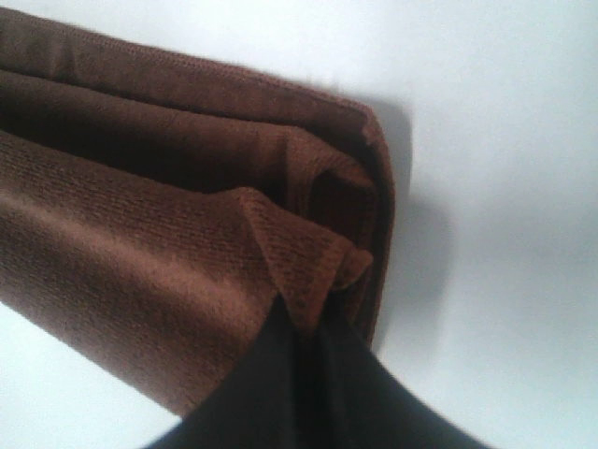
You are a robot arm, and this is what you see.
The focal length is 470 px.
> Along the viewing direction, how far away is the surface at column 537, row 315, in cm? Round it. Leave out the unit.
14
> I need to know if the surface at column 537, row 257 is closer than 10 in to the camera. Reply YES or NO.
YES
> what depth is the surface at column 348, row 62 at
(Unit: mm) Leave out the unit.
150
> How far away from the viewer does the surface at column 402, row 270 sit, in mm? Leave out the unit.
152
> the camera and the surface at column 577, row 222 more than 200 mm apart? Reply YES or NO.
NO
